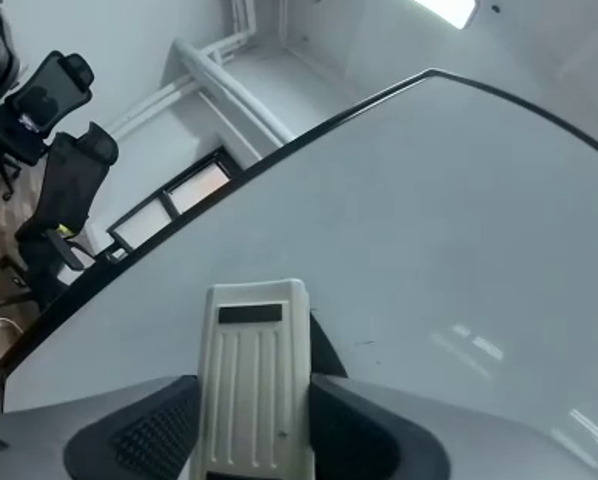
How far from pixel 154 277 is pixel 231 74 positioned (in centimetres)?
283.2

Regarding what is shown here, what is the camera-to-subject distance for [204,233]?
0.23 metres

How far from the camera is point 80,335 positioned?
184 mm

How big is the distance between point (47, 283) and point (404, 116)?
1494 millimetres

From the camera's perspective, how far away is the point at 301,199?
0.23 m

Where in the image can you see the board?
(495, 258)

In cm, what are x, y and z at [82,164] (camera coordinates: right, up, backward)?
(-113.2, 45.0, -90.9)

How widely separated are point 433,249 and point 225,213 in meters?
0.20

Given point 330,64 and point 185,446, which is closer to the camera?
point 185,446

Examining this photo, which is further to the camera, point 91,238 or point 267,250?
point 91,238

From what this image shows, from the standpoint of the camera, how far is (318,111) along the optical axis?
2244mm

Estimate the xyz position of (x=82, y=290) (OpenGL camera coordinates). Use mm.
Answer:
(-273, -60, -214)

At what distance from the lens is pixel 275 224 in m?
0.22

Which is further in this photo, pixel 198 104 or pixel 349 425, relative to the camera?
pixel 198 104

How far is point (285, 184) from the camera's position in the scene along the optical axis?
0.25 metres

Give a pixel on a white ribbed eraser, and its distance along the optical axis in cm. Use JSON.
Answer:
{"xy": [251, 397], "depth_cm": 8.2}

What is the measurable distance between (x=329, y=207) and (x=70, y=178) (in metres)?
1.38

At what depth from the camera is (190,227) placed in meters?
0.24

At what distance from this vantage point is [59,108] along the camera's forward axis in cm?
109.3
